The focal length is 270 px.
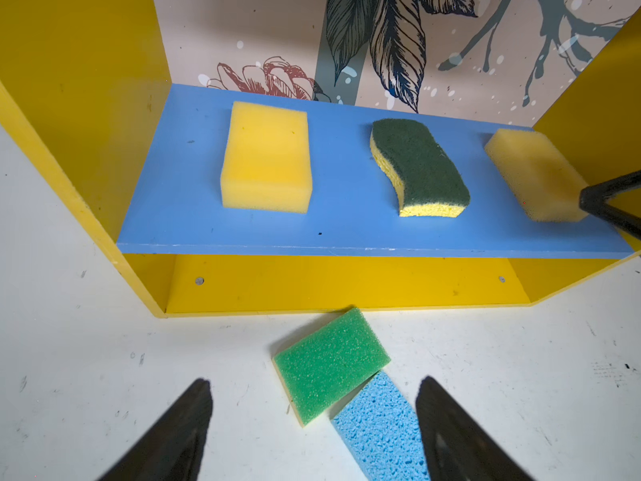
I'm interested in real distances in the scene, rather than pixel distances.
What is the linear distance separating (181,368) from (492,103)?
2.322 ft

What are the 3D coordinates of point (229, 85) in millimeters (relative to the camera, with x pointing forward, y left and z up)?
(466, 161, 255)

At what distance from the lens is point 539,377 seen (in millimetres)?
357

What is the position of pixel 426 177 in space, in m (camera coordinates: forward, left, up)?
(0.253, -0.098, 0.055)

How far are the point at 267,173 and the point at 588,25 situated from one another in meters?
0.65

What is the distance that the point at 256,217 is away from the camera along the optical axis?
22.3 cm

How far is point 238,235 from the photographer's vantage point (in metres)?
0.21

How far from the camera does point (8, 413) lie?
0.769 feet

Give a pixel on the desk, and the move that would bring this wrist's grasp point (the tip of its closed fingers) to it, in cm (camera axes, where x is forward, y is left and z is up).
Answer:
(33, 333), offset (17.3, 29.0, -4.0)

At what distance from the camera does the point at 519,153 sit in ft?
1.00

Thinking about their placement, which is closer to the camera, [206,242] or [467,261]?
[206,242]

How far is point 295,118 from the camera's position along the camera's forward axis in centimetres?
25.3

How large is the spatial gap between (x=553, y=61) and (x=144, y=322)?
787 millimetres

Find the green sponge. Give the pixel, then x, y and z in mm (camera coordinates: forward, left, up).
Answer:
(331,364), at (294, -11, -124)

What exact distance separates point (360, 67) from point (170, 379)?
52.0 centimetres

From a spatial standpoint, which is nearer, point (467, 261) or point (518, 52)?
point (467, 261)

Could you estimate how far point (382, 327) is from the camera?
350 mm

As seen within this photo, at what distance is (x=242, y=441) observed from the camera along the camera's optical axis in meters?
0.26

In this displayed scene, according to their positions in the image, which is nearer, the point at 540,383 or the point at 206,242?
the point at 206,242
